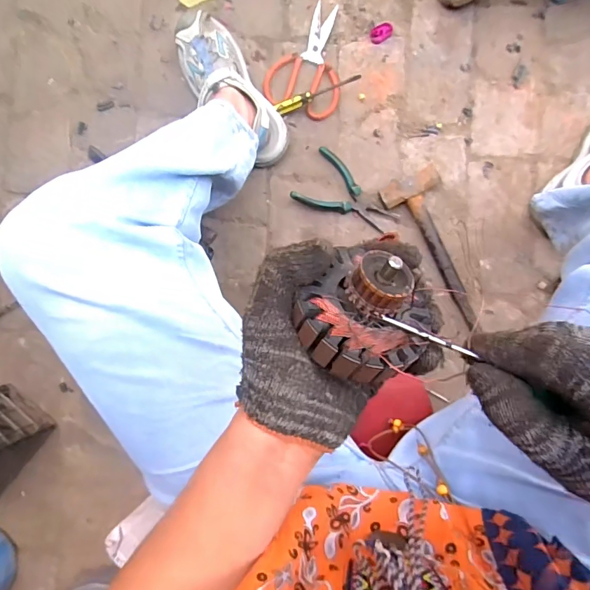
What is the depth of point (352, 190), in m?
0.737
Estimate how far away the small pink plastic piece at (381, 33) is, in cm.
75.7
